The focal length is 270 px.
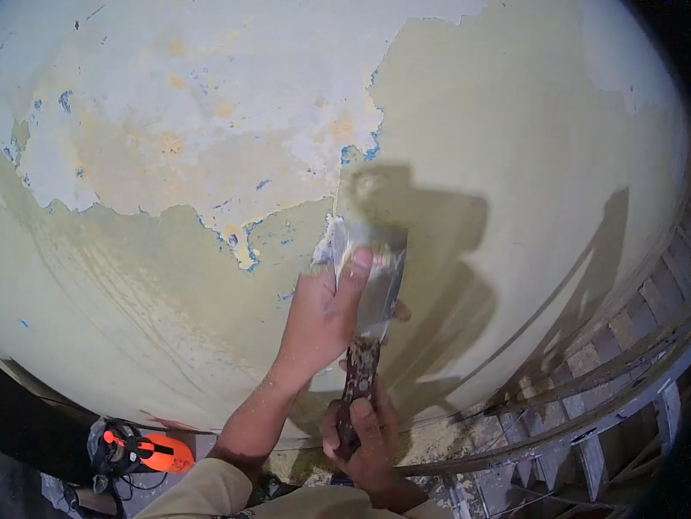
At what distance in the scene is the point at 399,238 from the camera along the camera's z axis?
0.724 ft

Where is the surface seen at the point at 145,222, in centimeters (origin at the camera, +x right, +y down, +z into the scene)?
(-16.0, -3.1, 16.8)

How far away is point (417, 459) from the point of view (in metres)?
1.085

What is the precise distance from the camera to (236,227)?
193 mm

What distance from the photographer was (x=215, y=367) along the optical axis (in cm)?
34.9

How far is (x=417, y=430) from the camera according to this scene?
1.190 meters

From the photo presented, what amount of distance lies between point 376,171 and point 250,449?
1.067 ft

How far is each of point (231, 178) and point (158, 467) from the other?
0.856m

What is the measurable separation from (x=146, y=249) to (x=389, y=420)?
0.882ft

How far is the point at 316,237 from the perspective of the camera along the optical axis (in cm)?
21.6

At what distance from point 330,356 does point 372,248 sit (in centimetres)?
9.1

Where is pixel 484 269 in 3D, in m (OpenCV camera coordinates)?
(0.174, 0.011, 0.299)

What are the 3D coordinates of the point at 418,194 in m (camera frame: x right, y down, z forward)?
(0.060, -0.052, 0.205)

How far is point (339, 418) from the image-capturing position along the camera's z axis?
202mm

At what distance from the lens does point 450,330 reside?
39.3 cm

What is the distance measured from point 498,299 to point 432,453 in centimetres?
125.5

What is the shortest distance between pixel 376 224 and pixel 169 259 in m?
0.185

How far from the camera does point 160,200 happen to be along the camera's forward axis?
16.0 cm
